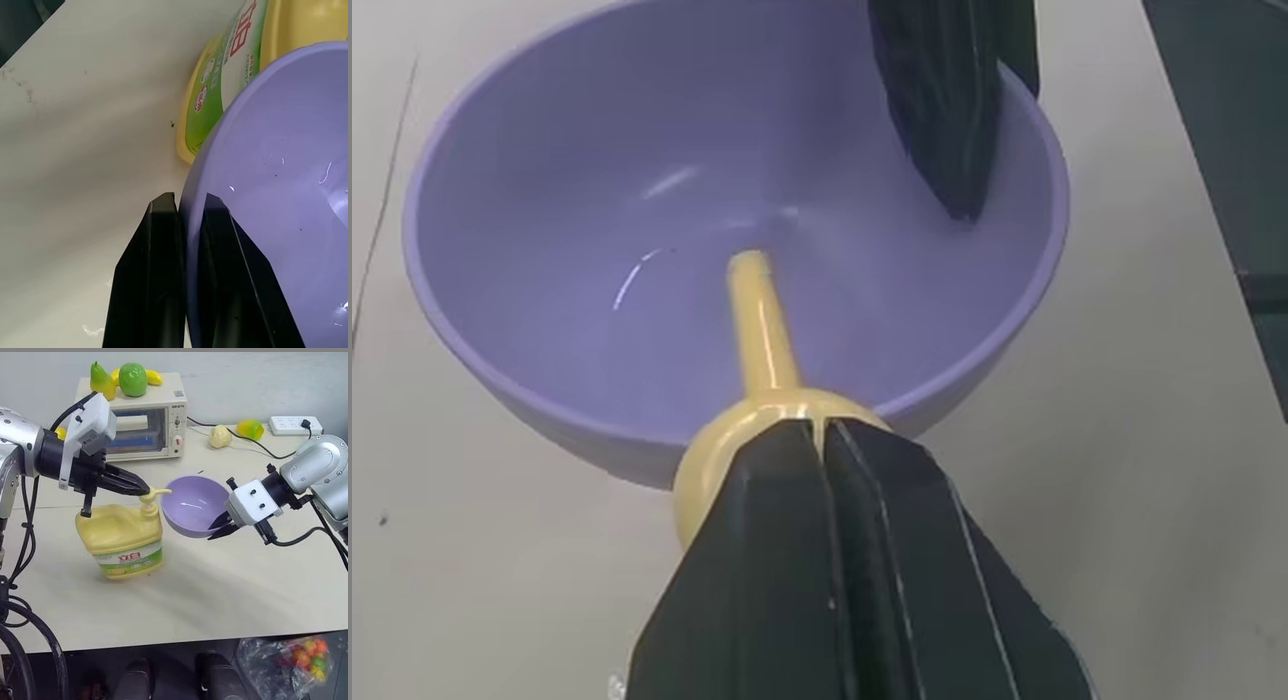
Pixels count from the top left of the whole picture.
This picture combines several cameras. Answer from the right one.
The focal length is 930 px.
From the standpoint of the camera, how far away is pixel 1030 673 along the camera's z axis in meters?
0.062

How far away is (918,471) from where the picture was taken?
7.8 cm

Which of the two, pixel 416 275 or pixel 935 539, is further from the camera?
pixel 416 275

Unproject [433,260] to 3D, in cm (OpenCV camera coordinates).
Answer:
(-7.4, -1.7, 17.2)

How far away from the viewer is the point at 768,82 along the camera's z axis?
0.727ft

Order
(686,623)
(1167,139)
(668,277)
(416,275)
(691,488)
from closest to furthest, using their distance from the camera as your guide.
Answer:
1. (686,623)
2. (691,488)
3. (416,275)
4. (668,277)
5. (1167,139)

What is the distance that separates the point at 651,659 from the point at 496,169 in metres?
0.155

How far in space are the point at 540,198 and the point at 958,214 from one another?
0.304 feet

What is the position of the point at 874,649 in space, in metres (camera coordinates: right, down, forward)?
(0.004, 0.021, 0.064)

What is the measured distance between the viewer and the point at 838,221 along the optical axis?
22.6cm

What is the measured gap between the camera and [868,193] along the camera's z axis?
222mm

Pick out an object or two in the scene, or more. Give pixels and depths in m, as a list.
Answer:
- pump spout (759, 322): 0.137 m

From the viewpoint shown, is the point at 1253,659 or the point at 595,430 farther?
the point at 1253,659

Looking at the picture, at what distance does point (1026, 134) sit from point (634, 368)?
0.097 meters

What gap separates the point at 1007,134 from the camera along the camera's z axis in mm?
201

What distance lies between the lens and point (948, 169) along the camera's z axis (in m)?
0.207

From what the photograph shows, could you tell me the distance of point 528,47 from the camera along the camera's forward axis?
7.80 inches

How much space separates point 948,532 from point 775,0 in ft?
0.566
